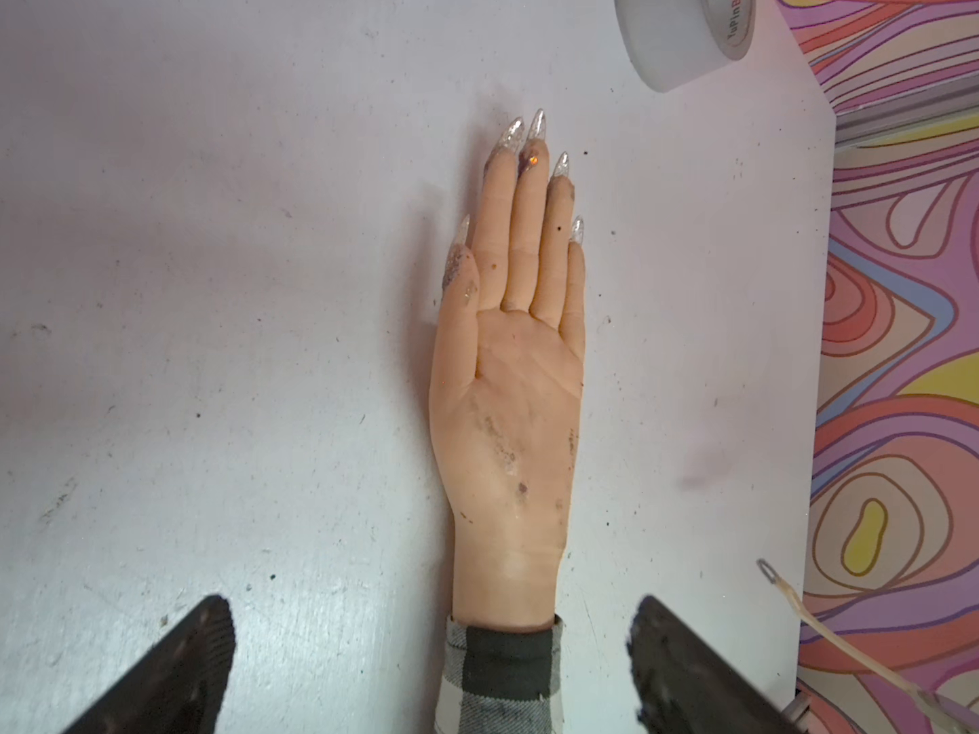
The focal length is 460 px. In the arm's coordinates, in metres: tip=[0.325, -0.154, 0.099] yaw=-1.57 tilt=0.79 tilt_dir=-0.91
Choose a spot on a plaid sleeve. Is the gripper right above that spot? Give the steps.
Plaid sleeve: pixel (497, 705)
Spot straight below the gripper: (274, 513)
Gap right in the picture ≈ 0.073 m
Gap up in the picture ≈ -0.076 m
Picture right, in the arm's axes = (cos(yaw), sin(yaw)) = (cos(-1.57), sin(-1.57)) = (0.001, -1.000)
Picture up, in the arm's axes = (-sin(yaw), cos(yaw)) = (1.000, 0.001)
Move = gap right * picture right + gap up * picture up = 0.073 * (0.001, -1.000) + (-0.076) * (1.000, 0.001) = (-0.076, -0.073) m
Goal = tip + move = (0.325, -0.154) + (-0.076, -0.073) = (0.249, -0.227) m
Distance to move = sqrt((-0.076)^2 + (-0.073)^2) = 0.105 m
Lined up (within 0.02 m)? 0.105 >= 0.02, so no
